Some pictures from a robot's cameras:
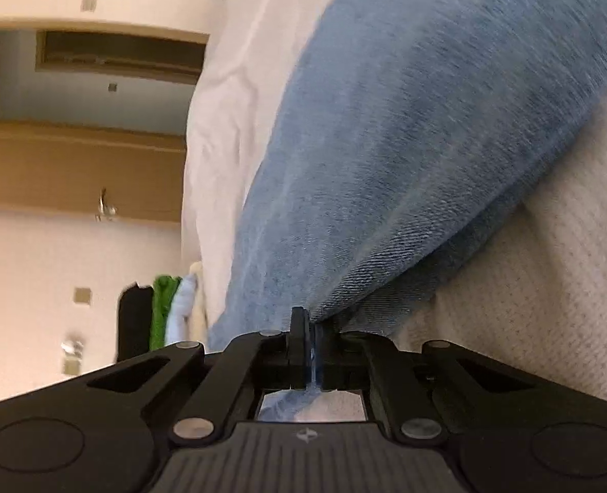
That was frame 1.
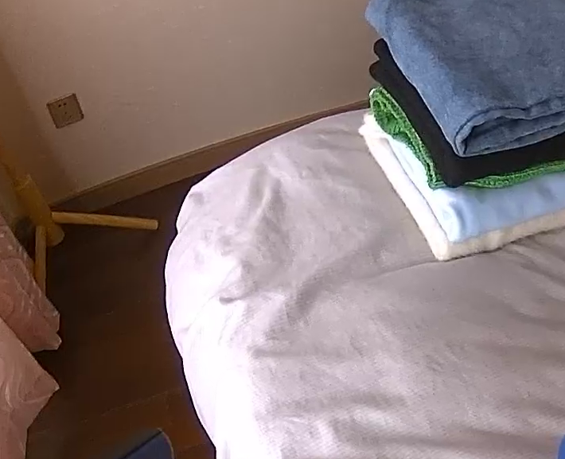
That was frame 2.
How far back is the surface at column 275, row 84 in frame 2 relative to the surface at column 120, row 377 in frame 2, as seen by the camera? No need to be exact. 0.4 meters
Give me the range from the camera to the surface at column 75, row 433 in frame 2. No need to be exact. 1.1 meters
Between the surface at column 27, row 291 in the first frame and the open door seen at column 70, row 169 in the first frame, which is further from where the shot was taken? the open door seen at column 70, row 169 in the first frame
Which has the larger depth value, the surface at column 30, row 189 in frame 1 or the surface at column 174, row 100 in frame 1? the surface at column 174, row 100 in frame 1
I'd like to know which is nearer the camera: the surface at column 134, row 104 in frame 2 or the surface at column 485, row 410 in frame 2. the surface at column 485, row 410 in frame 2
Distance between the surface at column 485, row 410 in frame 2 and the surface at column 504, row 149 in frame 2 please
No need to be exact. 0.2 meters
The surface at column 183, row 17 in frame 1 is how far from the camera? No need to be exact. 1.9 meters
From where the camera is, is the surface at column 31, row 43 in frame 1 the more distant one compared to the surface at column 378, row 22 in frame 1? yes
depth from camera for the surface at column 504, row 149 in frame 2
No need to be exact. 0.5 meters
